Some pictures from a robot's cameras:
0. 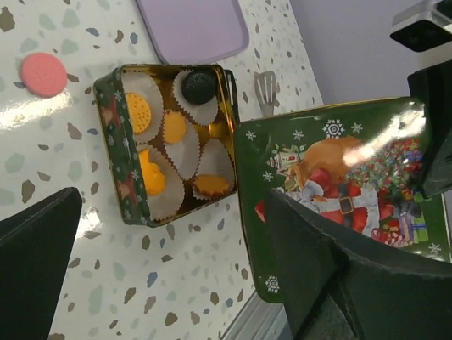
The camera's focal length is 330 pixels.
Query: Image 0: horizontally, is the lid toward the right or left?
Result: Right
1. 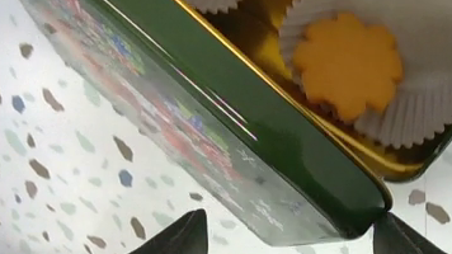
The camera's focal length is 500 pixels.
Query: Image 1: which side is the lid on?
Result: Left
